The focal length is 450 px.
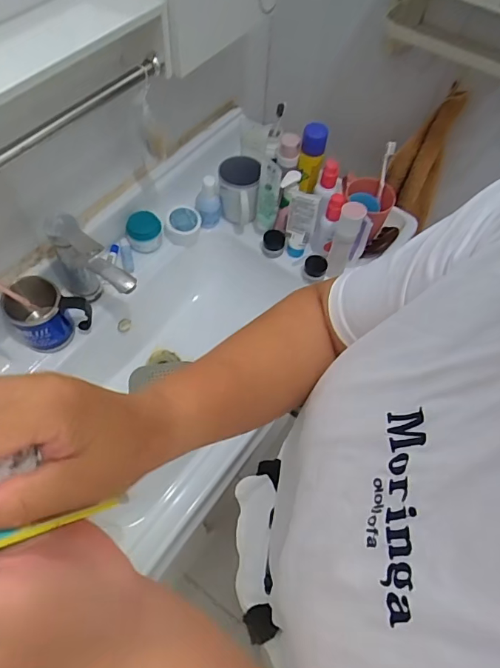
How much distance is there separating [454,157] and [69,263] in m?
0.717

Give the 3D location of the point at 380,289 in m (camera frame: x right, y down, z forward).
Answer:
(0.098, -0.033, 0.340)

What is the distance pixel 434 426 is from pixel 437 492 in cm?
3.4

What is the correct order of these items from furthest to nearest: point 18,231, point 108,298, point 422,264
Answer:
1. point 108,298
2. point 18,231
3. point 422,264

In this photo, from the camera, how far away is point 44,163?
2.491 feet

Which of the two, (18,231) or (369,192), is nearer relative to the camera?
(18,231)

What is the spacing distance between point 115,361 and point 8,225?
30.1 centimetres

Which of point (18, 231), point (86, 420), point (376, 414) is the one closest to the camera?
point (86, 420)

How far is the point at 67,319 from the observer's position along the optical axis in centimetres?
76.4

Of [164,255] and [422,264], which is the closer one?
[422,264]

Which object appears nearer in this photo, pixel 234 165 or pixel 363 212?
pixel 363 212

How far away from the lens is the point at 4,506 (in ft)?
0.673

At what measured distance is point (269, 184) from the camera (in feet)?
2.595

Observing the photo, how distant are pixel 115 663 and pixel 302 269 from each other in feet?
2.400

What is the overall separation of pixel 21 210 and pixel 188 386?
55.5cm

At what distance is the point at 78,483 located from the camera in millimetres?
226

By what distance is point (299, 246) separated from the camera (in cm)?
85.5

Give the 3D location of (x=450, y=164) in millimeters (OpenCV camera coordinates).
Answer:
(383, -323, 864)

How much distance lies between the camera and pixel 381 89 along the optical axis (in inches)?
34.06

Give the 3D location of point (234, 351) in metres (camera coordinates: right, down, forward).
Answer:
(-0.012, 0.013, 0.346)

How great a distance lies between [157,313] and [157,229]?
0.161 meters

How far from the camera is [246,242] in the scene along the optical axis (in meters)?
0.886

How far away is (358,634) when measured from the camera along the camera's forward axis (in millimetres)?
232
